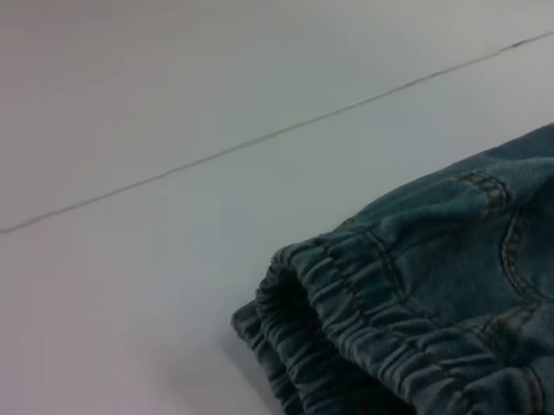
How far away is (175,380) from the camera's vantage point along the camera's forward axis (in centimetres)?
25.3

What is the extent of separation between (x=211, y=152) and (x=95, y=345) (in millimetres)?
174

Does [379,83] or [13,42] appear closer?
[379,83]

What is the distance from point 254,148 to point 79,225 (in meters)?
0.137

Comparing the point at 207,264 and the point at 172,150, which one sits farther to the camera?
the point at 172,150

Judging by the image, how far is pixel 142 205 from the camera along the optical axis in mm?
352

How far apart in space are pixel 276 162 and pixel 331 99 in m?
0.101

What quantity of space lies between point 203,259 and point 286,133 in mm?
145

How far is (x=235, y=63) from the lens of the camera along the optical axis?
1.700 ft

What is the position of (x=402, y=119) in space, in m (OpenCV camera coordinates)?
(0.103, -0.072, 0.418)

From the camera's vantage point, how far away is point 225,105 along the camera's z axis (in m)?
0.454

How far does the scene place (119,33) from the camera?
0.603 metres

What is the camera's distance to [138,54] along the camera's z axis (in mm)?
550

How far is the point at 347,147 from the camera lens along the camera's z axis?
0.393m

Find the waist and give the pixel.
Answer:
(346,303)

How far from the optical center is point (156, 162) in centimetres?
39.2

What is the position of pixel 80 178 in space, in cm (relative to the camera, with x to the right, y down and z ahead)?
(-13.7, -2.3, 38.1)

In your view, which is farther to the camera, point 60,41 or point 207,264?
point 60,41
